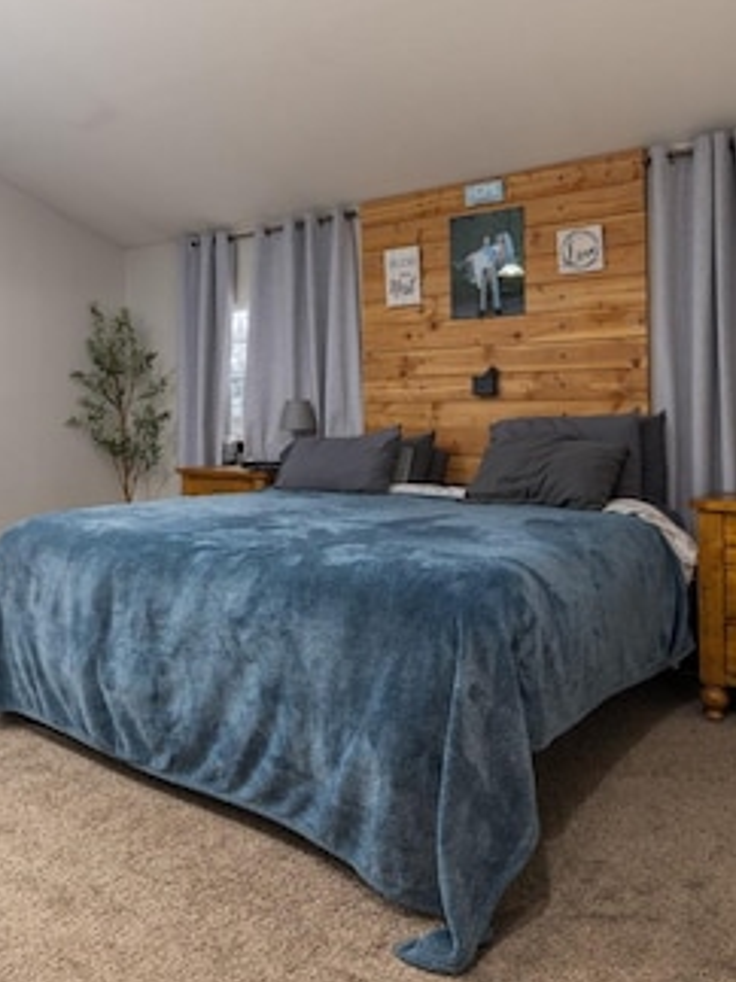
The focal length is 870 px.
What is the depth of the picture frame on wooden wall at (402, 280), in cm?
444.5
